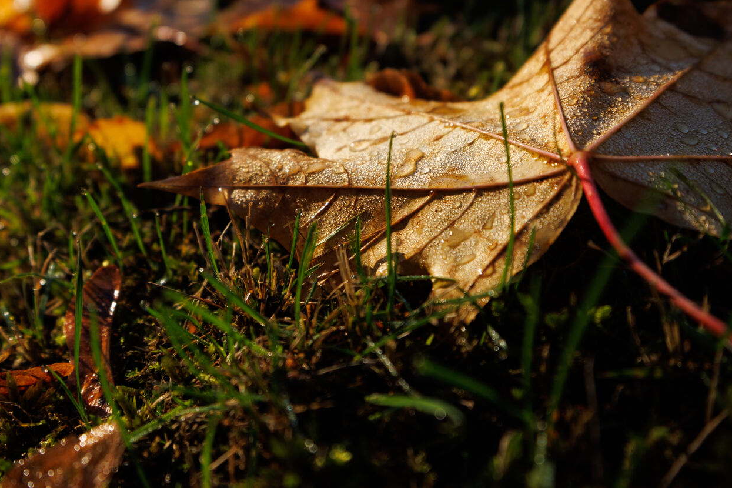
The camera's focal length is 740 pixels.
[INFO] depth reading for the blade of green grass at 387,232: 6 in
